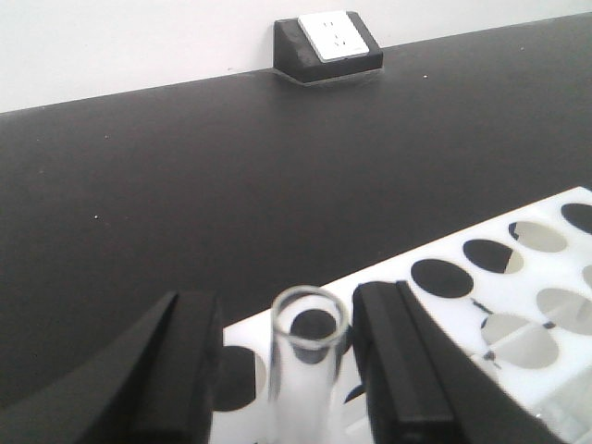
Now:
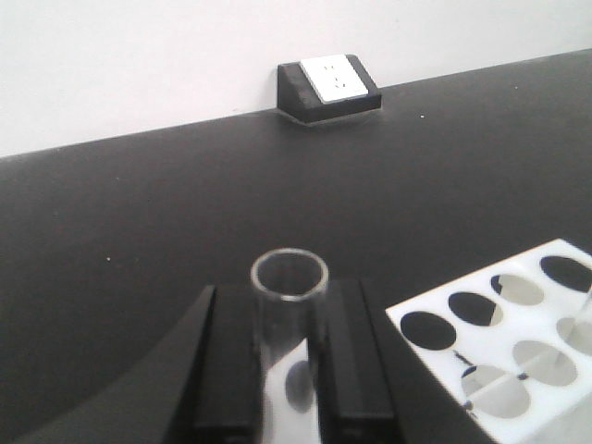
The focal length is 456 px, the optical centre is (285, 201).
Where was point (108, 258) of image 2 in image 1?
[96, 216]
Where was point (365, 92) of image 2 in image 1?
[366, 50]
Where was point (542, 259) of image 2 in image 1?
[563, 206]
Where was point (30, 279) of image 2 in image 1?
[14, 237]
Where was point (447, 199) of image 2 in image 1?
[452, 158]
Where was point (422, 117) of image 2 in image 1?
[425, 77]
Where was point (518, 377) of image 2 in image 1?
[544, 326]
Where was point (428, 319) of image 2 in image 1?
[442, 266]
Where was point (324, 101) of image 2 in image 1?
[323, 59]
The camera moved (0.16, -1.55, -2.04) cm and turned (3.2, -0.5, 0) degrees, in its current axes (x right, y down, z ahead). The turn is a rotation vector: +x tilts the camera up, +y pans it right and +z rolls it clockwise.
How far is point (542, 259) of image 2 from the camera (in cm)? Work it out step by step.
Same point in image 1: (563, 206)
Lens distortion: small
With the camera's turn undone = (563, 206) rotated by (-3.2, 0.5, 0) degrees = (569, 232)
Parallax in x = 569 − 542 = 27 px
Pixels from centre = 569 − 285 = 284 px
Depth = (focal length × move right − pixels from centre × move ahead) ÷ parallax = (456 × 0.16 − 284 × (-2.04)) ÷ 27 = (72.96 − (-579.36)) ÷ 27 = 652.32 ÷ 27 = 24.2 cm
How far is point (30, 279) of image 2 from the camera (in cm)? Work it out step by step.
Same point in image 1: (14, 237)
Lens distortion: small
With the camera's turn undone = (14, 237) rotated by (-3.2, 0.5, 0) degrees = (18, 263)
Parallax in y = 263 − 279 = -16 px
Pixels from centre = 263 − 201 = 62 px
Depth = (focal length × move down − pixels from centre × move ahead) ÷ parallax = (456 × (-1.55) − 62 × (-2.04)) ÷ (-16) = (-706.8 − (-126.48)) ÷ (-16) = -580.32 ÷ (-16) = 36.3 cm
